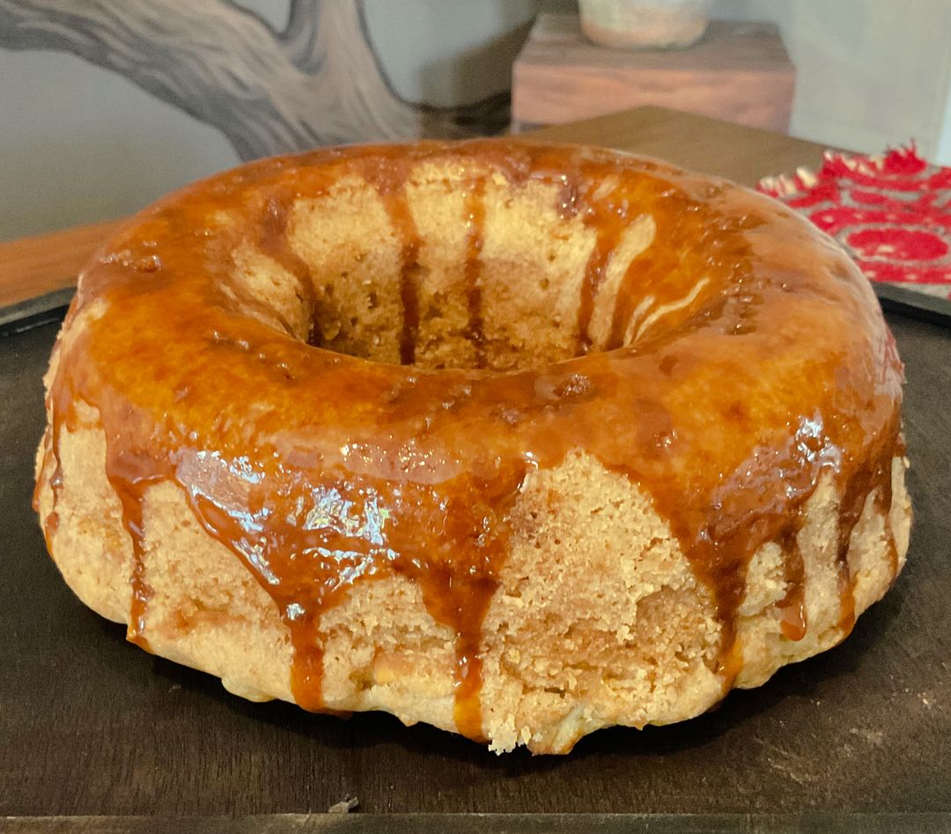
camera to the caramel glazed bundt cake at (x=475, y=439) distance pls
416mm
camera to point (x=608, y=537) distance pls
418mm
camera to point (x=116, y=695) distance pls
461mm
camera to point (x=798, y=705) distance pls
457mm
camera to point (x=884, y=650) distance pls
479mm
